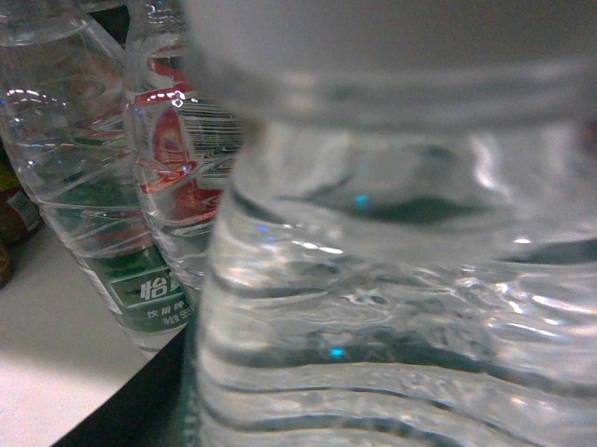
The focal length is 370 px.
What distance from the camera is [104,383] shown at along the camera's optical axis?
0.777 feet

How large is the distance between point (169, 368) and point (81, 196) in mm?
97

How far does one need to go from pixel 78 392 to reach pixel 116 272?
128 mm

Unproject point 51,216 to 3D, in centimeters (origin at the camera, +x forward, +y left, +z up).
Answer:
(14.6, 10.0, 0.6)

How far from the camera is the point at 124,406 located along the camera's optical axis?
6.8cm

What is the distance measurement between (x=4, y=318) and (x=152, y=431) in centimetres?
30.7

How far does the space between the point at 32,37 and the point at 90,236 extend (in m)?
0.072

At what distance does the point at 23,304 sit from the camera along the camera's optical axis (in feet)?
0.978

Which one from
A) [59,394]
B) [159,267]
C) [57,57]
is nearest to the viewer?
[57,57]

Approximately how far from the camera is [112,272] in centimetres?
16.1

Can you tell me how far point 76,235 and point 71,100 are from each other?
5.4cm

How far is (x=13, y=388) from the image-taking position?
0.241 m

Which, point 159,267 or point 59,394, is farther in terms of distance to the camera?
point 59,394

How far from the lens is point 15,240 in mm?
333

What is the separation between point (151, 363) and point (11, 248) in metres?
0.372

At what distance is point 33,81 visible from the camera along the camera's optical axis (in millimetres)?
124

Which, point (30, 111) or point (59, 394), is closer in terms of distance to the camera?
point (30, 111)

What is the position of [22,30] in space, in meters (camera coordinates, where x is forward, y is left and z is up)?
(0.121, 0.092, 0.066)

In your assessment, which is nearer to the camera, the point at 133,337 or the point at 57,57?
the point at 57,57

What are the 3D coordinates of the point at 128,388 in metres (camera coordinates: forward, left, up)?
(0.071, 0.034, -0.030)

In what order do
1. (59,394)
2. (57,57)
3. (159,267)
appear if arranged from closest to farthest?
(57,57)
(159,267)
(59,394)

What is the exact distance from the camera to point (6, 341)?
0.889 feet

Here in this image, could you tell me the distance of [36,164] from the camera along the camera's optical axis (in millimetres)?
133
